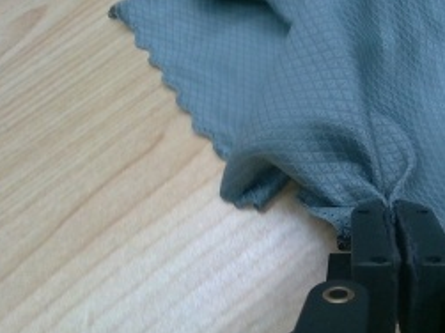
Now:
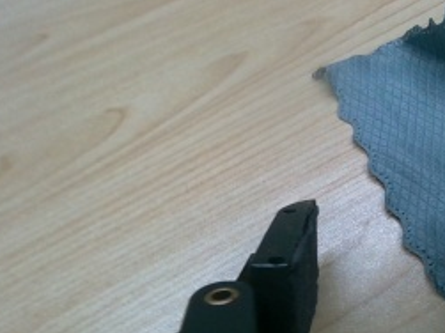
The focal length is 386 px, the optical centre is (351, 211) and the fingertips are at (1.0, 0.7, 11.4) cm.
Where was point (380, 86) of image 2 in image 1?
[168, 13]
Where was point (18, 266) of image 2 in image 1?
out of view
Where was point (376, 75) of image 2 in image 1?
[164, 4]
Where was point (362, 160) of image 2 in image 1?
[158, 75]
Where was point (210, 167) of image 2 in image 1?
[25, 107]
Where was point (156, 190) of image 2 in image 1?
out of view
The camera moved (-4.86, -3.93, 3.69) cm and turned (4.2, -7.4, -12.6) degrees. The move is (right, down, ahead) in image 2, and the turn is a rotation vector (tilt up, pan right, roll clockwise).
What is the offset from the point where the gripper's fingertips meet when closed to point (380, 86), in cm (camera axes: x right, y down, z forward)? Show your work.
Match in image 1: (168, 13)
Lens distortion: small
With the camera's turn undone = (168, 13) rotated by (-4.2, 7.4, 12.6) degrees = (271, 28)
Shift in x = 271 − 380 = -109 px
Pixels from centre = 271 − 351 = -80 px
Depth = (focal length × move right − pixels from centre × move ahead) / shift = (386 × (-4.86) − (-80) × 3.69) / (-109) = (-1875.96 − (-295.2)) / (-109) = -1580.76 / (-109) = 14.5 cm
Right of the camera = (x − centre x) × depth / focal length = (380 − 351) × 14.5 / 386 = 1.1 cm
Down from the camera = (y − centre y) × depth / focal length = (86 − 211) × 14.5 / 386 = -4.7 cm
From the fingertips = (right, down, depth) − fingertips = (1.1, -4.7, 14.5) − (1.0, 0.7, 11.4) = (0.1, -5.4, 3.1) cm
Between the fingers? no
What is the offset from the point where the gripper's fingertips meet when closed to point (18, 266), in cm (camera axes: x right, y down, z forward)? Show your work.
Match in image 1: out of view, so can't triangulate
Depth by eye ≈ 12.0 cm
Right of the camera = (x − centre x) × depth / focal length = (18 − 351) × 12.0 / 386 = -10.4 cm
Down from the camera = (y − centre y) × depth / focal length = (266 − 211) × 12.0 / 386 = 1.7 cm
From the fingertips = (right, down, depth) − fingertips = (-10.4, 1.7, 12.0) − (1.0, 0.7, 11.4) = (-11.4, 1.0, 0.6) cm
Between the fingers? no
